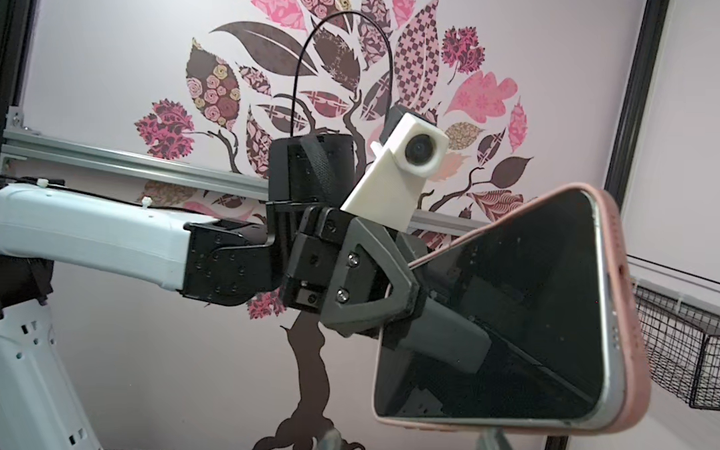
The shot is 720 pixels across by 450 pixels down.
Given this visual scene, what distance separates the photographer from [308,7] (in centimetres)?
73.5

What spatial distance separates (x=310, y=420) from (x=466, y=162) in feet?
1.71

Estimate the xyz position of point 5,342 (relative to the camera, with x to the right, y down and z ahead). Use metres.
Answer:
(-0.304, 0.094, 0.434)

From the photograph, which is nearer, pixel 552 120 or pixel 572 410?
pixel 572 410

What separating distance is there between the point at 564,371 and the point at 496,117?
754 millimetres

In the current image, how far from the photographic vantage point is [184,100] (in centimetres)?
72.3

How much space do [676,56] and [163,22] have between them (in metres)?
0.90

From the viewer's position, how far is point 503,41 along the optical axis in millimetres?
801

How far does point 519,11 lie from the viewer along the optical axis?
79.8 cm

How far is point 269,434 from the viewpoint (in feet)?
2.73

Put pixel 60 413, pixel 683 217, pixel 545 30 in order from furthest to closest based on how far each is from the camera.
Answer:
pixel 545 30
pixel 683 217
pixel 60 413

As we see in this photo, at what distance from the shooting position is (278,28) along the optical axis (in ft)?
2.40

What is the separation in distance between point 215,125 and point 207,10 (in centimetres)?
16.5

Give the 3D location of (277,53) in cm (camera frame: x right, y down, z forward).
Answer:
(-13.0, -26.3, 73.7)

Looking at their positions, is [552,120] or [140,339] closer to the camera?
[140,339]

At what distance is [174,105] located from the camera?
2.366 feet

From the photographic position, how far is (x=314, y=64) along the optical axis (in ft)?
2.46

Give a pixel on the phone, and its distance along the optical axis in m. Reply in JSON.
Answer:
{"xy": [515, 318], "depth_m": 0.160}
